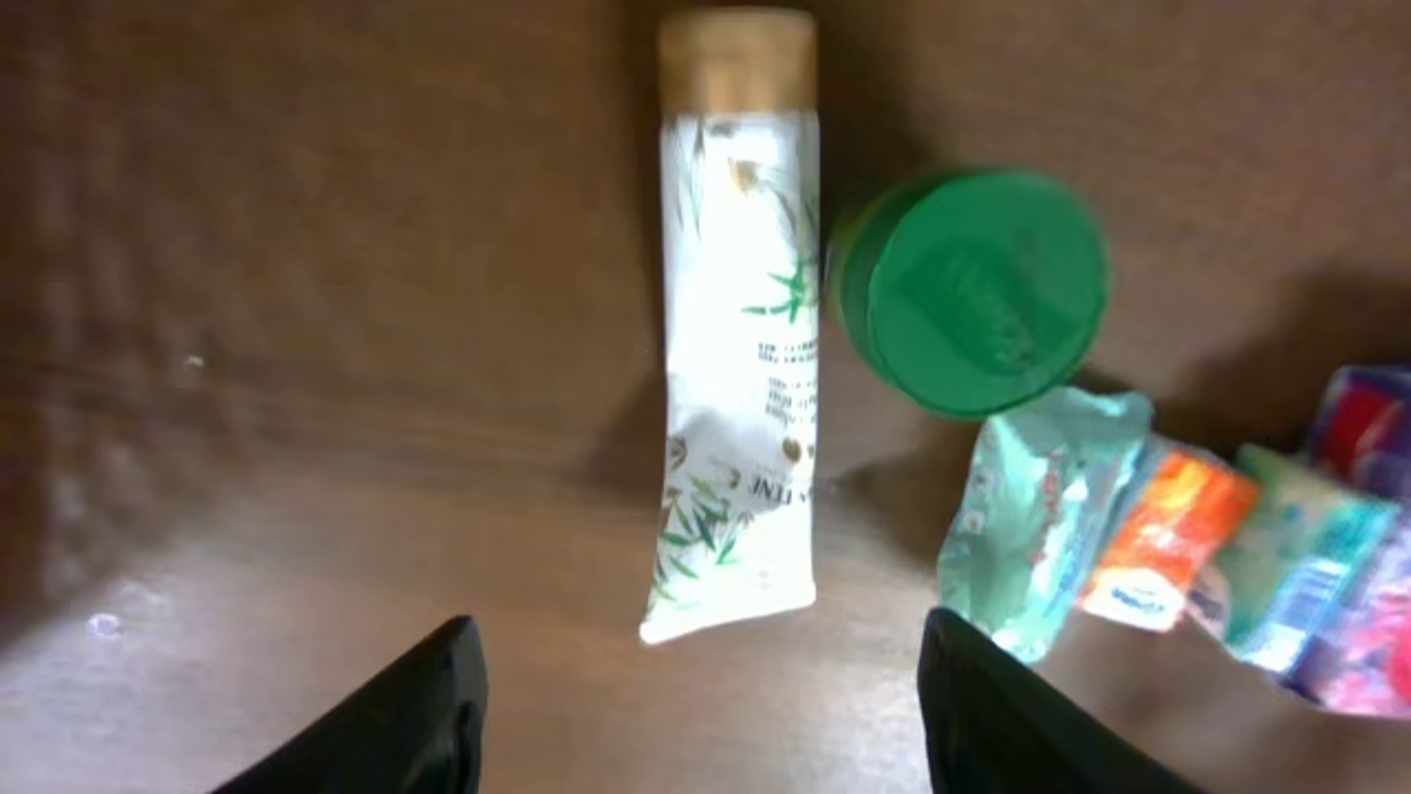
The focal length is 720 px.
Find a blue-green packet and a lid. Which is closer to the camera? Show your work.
Blue-green packet: pixel (1275, 581), depth ≈ 26.8 cm
Lid: pixel (986, 296), depth ≈ 18.8 cm
Comparison: 18.8 < 26.8
Closer to the camera: lid
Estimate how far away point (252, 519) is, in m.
0.282
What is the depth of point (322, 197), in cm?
24.7
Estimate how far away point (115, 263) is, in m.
0.249
